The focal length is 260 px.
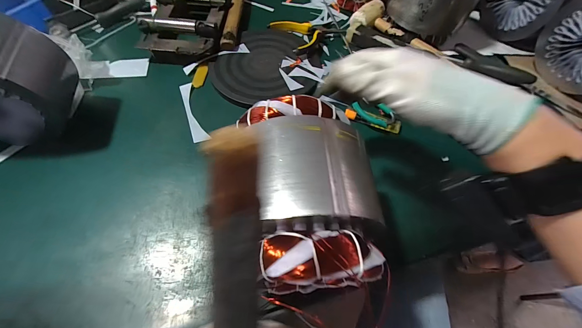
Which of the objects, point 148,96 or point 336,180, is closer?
point 336,180

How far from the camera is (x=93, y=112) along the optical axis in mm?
403

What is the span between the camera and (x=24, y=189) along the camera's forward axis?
1.187 ft

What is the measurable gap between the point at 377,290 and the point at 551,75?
51.7 centimetres

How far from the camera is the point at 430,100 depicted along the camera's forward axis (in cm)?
20.2

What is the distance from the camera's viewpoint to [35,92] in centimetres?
31.0

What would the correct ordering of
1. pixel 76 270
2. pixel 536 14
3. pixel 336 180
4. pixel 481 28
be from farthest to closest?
pixel 481 28 > pixel 536 14 > pixel 76 270 > pixel 336 180

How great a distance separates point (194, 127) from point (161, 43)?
0.595 feet

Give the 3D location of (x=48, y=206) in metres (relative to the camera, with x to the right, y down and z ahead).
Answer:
(-0.329, 0.058, 0.348)

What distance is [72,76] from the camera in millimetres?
370

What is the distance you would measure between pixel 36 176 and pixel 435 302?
0.663 meters

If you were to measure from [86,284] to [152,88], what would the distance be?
1.000 feet

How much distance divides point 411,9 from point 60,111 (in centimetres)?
59.4

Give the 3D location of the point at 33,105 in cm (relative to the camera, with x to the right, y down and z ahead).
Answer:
(-31.9, -7.2, 31.7)

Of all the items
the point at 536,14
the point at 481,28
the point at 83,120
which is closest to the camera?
the point at 83,120

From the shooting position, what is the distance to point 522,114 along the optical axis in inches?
7.05

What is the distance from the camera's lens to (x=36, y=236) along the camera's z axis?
325mm

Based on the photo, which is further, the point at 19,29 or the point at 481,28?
the point at 481,28

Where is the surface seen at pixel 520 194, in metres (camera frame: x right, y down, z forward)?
(0.181, 0.024, 0.202)

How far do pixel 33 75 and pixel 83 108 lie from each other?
97 millimetres

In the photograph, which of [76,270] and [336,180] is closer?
[336,180]

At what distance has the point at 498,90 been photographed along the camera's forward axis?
0.186 m

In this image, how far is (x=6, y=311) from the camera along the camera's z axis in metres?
0.276
